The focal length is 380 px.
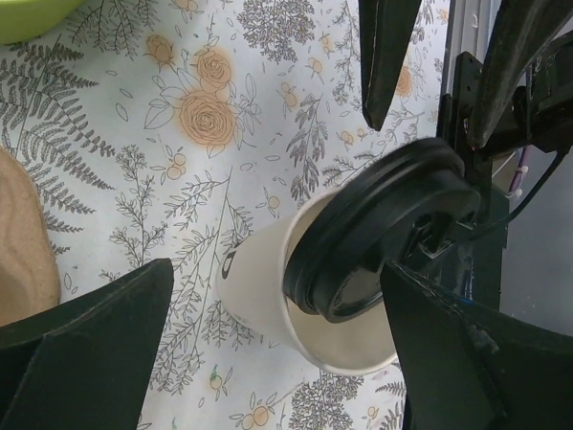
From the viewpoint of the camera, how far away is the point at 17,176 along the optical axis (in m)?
0.15

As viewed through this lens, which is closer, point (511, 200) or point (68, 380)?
point (68, 380)

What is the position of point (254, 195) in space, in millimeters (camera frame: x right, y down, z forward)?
(-23, -14, 279)

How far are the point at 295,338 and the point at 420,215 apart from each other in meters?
0.07

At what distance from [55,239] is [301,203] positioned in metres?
0.17

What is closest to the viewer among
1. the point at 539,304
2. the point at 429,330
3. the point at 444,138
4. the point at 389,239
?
the point at 429,330

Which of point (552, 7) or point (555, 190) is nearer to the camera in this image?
point (552, 7)

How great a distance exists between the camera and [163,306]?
0.452ft

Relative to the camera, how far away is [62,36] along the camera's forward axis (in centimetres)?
22.8

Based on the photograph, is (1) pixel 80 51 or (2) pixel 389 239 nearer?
(2) pixel 389 239

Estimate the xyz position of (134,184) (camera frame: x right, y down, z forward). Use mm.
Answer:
(-96, -19, 236)

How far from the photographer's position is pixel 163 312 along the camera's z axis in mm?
138

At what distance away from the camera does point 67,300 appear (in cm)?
20.6

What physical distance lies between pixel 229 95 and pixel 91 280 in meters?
0.16

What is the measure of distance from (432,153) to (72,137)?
0.20m

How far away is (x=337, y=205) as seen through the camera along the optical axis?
0.13m

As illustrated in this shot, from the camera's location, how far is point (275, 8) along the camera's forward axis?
1.048ft

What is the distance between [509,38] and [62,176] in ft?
0.73

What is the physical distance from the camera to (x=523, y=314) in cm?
44.4

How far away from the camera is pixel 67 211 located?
0.701 feet

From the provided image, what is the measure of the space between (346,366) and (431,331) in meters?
0.07

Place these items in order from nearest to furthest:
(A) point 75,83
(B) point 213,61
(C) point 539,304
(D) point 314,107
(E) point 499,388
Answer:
(E) point 499,388
(A) point 75,83
(B) point 213,61
(D) point 314,107
(C) point 539,304

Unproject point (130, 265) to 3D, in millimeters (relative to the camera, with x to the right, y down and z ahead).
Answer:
(-95, 31, 226)
